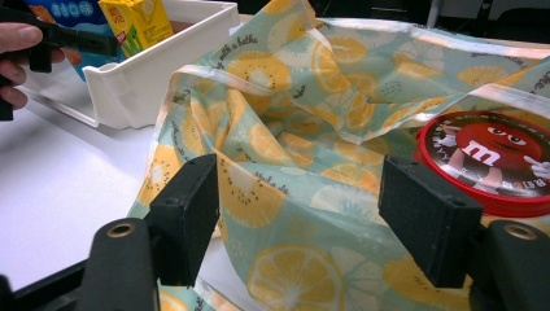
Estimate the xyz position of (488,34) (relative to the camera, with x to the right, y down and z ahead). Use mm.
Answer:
(657, -372, 860)

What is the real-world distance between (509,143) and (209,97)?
7.29 inches

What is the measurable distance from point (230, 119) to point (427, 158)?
11.8 centimetres

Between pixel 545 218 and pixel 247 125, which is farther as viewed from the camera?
pixel 247 125

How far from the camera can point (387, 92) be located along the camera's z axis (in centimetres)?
23.1

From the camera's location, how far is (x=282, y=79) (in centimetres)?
19.4

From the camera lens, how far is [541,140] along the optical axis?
134 mm

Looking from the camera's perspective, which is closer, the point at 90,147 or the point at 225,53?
the point at 225,53

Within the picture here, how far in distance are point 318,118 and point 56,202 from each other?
243 millimetres

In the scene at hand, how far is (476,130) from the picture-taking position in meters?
0.144

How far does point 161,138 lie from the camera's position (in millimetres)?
215

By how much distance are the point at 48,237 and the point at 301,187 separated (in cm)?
21.4

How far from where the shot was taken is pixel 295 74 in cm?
19.4

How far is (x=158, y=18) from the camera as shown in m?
0.330

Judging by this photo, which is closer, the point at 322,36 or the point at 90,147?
the point at 322,36

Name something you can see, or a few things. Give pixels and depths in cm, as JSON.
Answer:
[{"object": "red round tin", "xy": [487, 158], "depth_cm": 12.9}]

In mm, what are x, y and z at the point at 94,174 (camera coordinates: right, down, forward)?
(-174, 19, 270)

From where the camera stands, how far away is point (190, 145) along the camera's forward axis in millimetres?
223
